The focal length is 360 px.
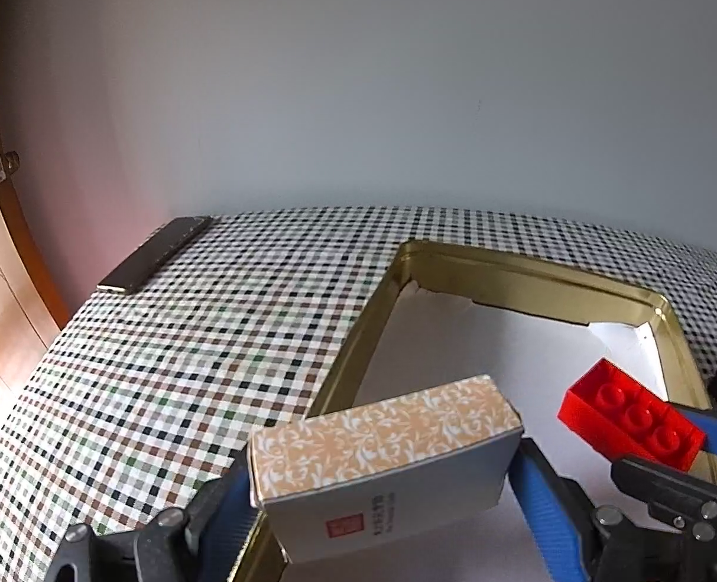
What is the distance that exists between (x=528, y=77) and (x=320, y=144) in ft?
0.833

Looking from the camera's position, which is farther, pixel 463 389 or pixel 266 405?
pixel 266 405

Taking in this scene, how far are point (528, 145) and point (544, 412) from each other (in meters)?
0.319

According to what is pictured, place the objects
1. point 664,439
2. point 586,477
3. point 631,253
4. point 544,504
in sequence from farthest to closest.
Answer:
point 631,253 > point 586,477 > point 664,439 > point 544,504

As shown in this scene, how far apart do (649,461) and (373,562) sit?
119 mm

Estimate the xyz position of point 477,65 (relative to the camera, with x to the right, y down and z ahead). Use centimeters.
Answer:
(12.1, -25.3, 32.4)

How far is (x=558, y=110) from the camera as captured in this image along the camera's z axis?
0.331 m

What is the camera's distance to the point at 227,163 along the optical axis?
441mm

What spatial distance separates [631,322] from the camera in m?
0.206

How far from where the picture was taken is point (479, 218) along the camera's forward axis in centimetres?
39.4

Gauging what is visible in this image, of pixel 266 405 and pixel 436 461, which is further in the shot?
pixel 266 405

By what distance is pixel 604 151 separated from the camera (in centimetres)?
34.1

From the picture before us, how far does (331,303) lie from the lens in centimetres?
27.6

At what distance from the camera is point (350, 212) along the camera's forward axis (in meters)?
0.419

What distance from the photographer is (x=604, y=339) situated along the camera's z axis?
0.212 metres

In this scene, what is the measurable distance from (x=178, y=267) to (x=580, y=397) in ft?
1.215

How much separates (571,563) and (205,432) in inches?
7.69

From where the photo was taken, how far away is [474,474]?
88mm

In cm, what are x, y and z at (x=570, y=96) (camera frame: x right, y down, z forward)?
(22.9, -23.3, 31.6)

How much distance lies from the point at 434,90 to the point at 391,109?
53 mm

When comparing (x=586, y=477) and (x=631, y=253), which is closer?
(x=586, y=477)

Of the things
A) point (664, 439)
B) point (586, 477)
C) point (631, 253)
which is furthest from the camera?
point (631, 253)

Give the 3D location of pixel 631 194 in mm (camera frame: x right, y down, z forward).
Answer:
(344, -141, 358)
